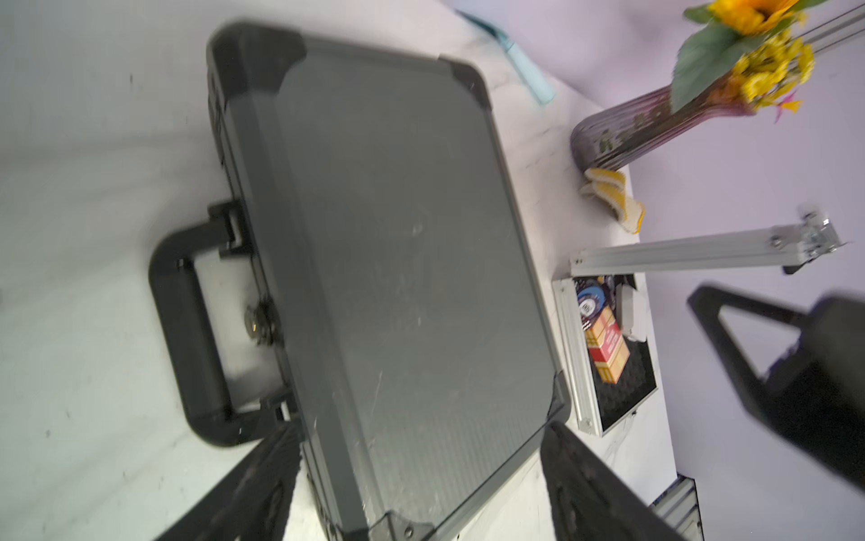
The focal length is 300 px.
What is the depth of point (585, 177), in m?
0.554
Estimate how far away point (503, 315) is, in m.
0.246
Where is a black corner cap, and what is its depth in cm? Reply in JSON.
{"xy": [257, 53], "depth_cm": 16.2}
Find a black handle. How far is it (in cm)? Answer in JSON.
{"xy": [223, 427], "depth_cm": 20.0}
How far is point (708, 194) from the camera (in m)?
0.627
